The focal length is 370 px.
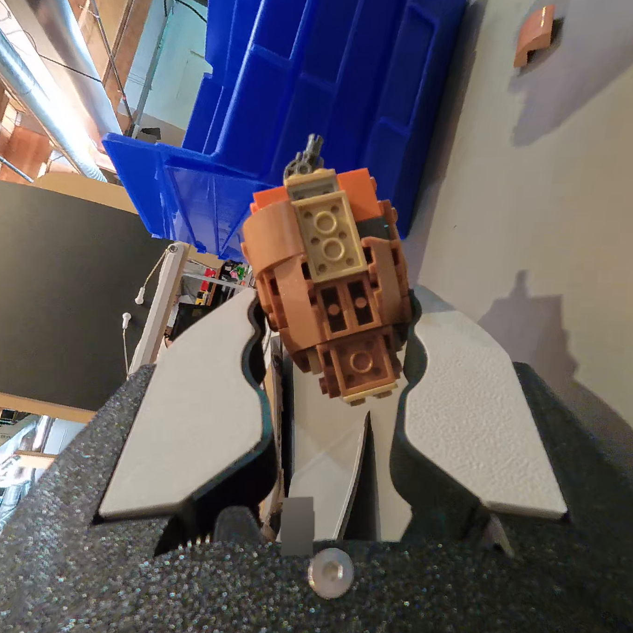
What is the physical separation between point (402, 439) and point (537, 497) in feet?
0.078

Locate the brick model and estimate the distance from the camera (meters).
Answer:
(326, 283), 0.105 meters

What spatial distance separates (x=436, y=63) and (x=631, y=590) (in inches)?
11.45

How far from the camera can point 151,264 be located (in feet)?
1.843

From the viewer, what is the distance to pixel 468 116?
0.724 feet

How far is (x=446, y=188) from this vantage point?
0.222m

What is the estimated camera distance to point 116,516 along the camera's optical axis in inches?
2.44

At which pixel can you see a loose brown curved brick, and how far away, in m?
[534, 36], 0.170 m

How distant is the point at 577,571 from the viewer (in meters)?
0.051

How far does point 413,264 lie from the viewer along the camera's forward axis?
23.4cm

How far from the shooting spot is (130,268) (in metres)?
0.559

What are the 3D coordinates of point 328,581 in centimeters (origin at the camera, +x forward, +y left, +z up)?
(5.3, -0.2, -3.7)

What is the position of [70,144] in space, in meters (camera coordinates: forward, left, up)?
(4.466, 2.787, 1.971)

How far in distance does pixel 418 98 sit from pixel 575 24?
0.085m

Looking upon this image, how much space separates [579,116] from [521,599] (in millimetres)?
173

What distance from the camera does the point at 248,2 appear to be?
334mm
